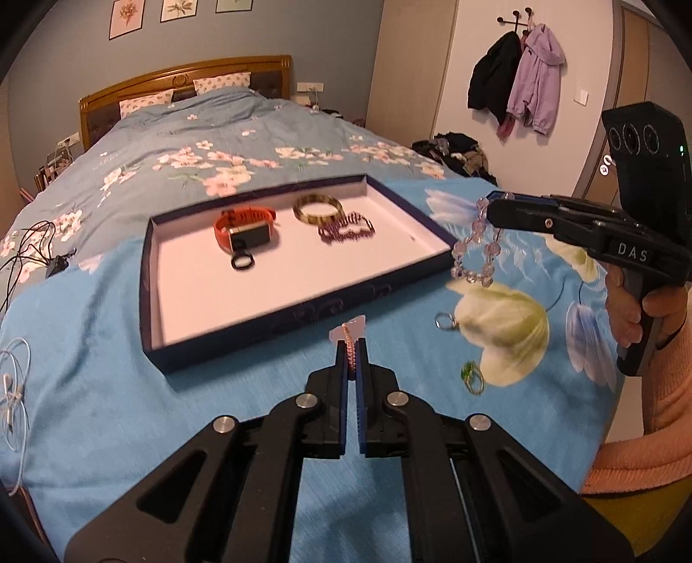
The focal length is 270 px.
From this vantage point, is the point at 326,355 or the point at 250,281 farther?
the point at 250,281

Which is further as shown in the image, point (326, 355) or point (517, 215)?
point (326, 355)

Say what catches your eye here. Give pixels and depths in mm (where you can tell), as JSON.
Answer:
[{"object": "orange watch", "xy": [243, 228], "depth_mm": 242}, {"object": "green ring", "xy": [472, 376]}, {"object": "dark blue tray", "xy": [303, 304], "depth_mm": 182}, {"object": "small silver ring", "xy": [443, 320]}, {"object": "pink beaded ring", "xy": [350, 331]}, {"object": "black ring", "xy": [241, 262]}]

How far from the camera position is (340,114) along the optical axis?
2268 mm

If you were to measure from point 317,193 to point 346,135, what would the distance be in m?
0.83

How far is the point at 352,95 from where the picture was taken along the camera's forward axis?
7.120 feet

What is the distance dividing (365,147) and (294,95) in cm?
162.0

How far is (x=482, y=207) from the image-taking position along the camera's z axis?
15.6 cm

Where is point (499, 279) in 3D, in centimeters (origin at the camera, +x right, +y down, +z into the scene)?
(17.6, 0.0, 27.7)

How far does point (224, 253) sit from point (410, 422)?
0.24 metres

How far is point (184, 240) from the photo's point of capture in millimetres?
259

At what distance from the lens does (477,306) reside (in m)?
0.24

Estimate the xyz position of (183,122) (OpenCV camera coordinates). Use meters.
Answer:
(-0.900, -0.848, 1.047)

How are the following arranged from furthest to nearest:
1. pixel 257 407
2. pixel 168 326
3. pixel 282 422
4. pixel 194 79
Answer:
pixel 194 79
pixel 168 326
pixel 257 407
pixel 282 422

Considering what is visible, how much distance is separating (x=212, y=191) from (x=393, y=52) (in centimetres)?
237.5

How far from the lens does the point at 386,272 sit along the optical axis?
213 mm

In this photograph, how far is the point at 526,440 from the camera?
0.14 m

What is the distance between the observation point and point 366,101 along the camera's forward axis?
7.493ft
